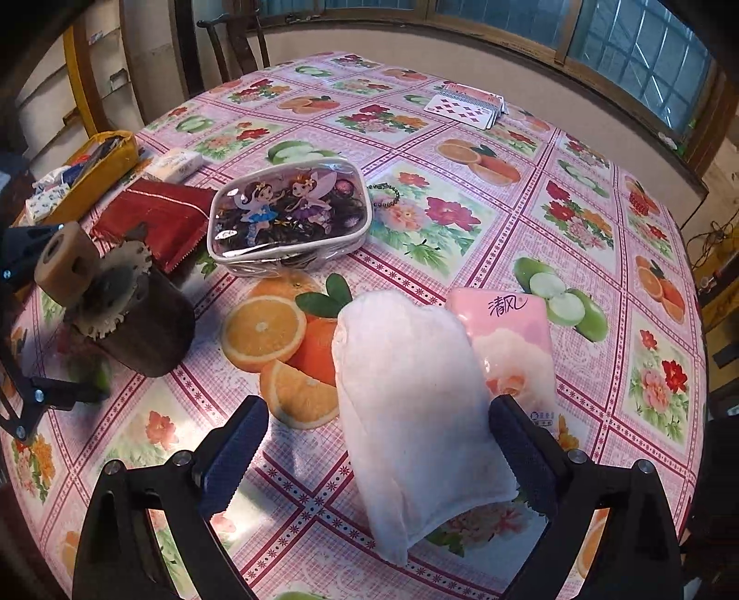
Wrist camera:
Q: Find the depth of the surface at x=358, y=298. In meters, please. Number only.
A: 0.13
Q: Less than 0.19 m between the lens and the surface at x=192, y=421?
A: Yes
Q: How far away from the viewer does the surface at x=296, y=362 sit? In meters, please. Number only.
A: 0.14
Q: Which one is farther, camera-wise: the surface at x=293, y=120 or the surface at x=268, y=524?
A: surface at x=293, y=120
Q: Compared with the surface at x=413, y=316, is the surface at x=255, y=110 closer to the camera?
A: No
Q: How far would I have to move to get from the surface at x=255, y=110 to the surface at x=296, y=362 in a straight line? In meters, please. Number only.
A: 0.37
